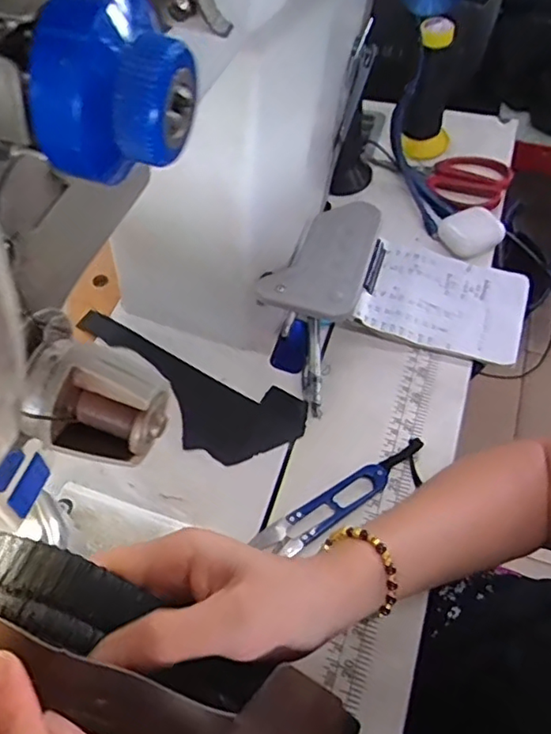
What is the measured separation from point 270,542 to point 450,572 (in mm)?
126

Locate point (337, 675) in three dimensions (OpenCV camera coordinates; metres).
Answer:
(0.038, 0.193, 0.363)

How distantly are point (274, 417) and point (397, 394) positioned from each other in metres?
0.103

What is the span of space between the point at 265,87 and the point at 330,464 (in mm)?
267

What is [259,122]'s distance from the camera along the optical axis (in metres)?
0.306

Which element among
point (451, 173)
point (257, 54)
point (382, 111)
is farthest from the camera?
point (382, 111)

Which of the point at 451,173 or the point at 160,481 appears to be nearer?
the point at 160,481

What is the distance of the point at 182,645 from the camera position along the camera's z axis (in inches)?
8.21

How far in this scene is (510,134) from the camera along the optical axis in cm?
74.1

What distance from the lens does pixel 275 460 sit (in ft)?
1.459

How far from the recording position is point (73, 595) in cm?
21.3

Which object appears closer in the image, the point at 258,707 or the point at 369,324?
the point at 258,707

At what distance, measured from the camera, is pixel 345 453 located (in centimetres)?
44.9

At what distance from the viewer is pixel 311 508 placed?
423mm

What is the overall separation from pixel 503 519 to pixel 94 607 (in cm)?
24.2

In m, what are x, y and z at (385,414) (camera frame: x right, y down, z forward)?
(0.087, 0.038, 0.467)

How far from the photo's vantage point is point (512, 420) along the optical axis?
1.568 m

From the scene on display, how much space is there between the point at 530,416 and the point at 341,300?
4.443 ft

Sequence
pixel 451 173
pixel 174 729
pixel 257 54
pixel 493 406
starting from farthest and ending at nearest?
pixel 493 406
pixel 451 173
pixel 257 54
pixel 174 729

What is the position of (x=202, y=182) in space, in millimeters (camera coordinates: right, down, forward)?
(-43, -109, 347)

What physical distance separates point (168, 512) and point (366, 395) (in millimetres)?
181

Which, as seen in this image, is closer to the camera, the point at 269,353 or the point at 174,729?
the point at 174,729

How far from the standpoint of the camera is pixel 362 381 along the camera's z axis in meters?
0.484
